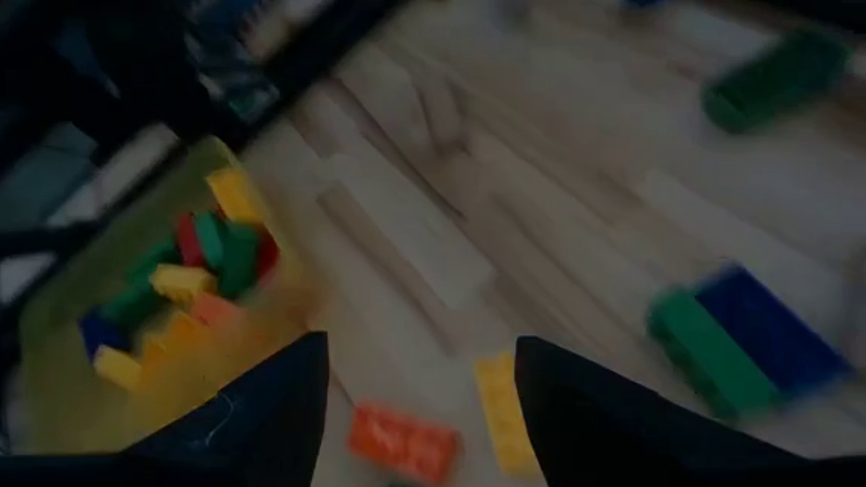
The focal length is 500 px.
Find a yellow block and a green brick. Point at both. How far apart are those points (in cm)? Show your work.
Yellow block: at (493, 369), depth ≈ 29.0 cm
Green brick: at (729, 380), depth ≈ 22.7 cm
Offset in the image plane ≈ 9.5 cm
Depth offset = 29.0 − 22.7 = 6.3 cm
Total distance = √(offset in the image plane² + depth offset²) = √(9.5² + 6.3²) = 11.4 cm
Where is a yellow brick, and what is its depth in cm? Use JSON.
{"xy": [228, 183], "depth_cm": 43.4}
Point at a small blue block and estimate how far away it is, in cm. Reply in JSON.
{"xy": [98, 334], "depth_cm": 45.8}
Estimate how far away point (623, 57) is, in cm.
36.5
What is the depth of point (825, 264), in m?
0.256
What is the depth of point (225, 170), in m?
0.456
